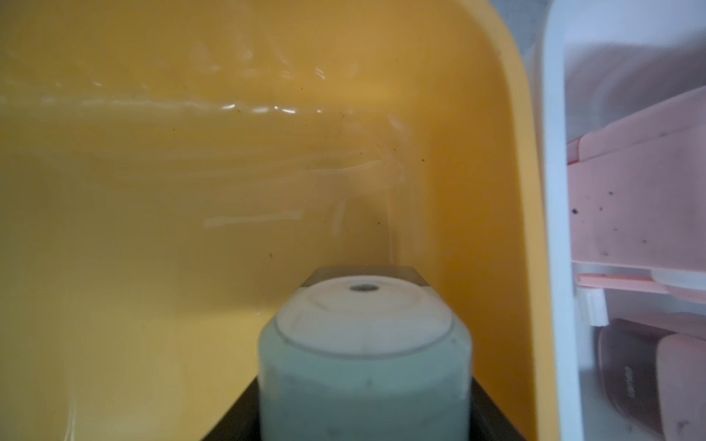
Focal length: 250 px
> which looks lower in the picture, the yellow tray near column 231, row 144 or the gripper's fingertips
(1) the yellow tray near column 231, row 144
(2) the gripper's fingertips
2
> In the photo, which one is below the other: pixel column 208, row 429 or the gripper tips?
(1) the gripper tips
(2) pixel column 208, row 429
2
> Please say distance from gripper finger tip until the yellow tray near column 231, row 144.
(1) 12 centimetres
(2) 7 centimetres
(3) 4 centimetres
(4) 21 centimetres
1
